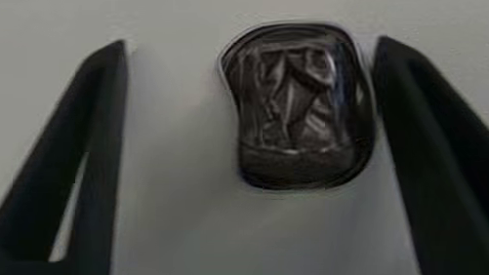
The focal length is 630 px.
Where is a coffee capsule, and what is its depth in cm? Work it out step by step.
Pixel: (299, 106)
Opposite edges: (236, 117), (369, 95)
Size in the image = sqrt((369 - 236)^2 + (117 - 95)^2) = 135 px
True size ≈ 2.7 cm
Depth = focal length * true size / size in the image = 630 * 2.7 / 135 = 12.6 cm
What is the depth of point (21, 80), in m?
0.139
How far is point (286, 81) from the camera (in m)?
0.121
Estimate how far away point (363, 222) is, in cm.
13.1
